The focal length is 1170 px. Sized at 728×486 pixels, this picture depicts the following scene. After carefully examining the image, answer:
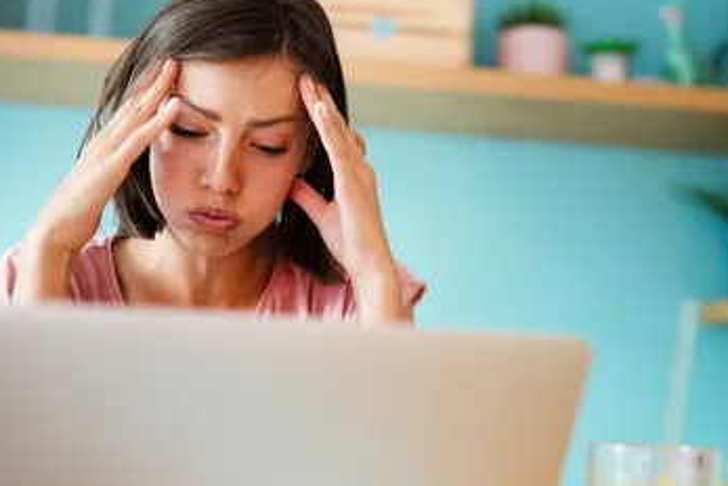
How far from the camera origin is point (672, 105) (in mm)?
2178

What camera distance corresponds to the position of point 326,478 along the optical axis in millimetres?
515

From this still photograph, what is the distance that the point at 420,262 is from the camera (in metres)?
2.39

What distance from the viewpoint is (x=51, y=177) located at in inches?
89.9

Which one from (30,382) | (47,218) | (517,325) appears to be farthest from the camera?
(517,325)

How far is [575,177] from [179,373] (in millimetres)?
2043

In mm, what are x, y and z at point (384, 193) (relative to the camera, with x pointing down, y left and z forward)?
(-101, -43, 2394)

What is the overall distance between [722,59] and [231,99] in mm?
1647

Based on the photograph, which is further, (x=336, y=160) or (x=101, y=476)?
(x=336, y=160)

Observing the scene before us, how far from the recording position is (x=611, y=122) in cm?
229

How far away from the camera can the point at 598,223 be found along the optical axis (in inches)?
96.5

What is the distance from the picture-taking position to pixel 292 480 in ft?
1.68

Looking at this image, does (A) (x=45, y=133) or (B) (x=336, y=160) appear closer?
(B) (x=336, y=160)

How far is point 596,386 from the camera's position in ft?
7.88

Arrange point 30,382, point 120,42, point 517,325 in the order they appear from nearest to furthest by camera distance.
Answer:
point 30,382
point 120,42
point 517,325

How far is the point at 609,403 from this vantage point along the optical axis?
2.39 metres

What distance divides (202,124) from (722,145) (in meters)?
1.57

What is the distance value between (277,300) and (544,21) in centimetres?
109

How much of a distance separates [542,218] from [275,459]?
1.97 metres

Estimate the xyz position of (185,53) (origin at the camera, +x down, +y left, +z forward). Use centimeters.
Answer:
(-19, 18, 120)

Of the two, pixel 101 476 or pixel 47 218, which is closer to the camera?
pixel 101 476

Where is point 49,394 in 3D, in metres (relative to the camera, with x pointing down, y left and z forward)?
(0.06, 0.13, 0.49)

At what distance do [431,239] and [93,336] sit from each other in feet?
6.31
